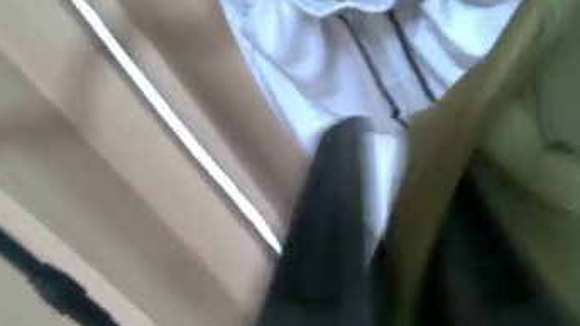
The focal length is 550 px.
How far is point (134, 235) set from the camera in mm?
862

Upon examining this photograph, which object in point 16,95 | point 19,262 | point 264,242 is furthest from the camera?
point 264,242

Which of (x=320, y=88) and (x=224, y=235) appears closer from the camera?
(x=320, y=88)

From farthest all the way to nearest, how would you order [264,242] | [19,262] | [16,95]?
1. [264,242]
2. [16,95]
3. [19,262]

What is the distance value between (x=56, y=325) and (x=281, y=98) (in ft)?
1.697

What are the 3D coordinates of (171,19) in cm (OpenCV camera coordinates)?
(-14.7, -18.1, 71.1)

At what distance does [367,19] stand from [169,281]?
0.608 metres

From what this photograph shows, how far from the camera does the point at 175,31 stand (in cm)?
71.7

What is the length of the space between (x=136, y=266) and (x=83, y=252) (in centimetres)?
8.8

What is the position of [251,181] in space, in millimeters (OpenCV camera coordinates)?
(-56, 28, 831)

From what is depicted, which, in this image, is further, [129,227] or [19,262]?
[129,227]

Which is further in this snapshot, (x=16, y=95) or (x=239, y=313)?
(x=239, y=313)

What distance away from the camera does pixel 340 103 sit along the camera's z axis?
62.4 centimetres

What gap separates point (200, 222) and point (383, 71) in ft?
1.543

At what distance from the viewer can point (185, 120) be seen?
0.759 metres

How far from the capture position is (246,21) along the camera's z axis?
62.2 centimetres

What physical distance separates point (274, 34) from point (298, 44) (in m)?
0.030

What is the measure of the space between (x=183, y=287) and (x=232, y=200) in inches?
7.82

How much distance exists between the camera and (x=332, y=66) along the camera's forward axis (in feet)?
1.904

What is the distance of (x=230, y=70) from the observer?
76.8cm

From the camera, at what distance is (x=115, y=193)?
0.830 metres

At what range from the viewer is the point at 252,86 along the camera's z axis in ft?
2.591

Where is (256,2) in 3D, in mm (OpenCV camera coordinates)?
(-34, -168, 584)
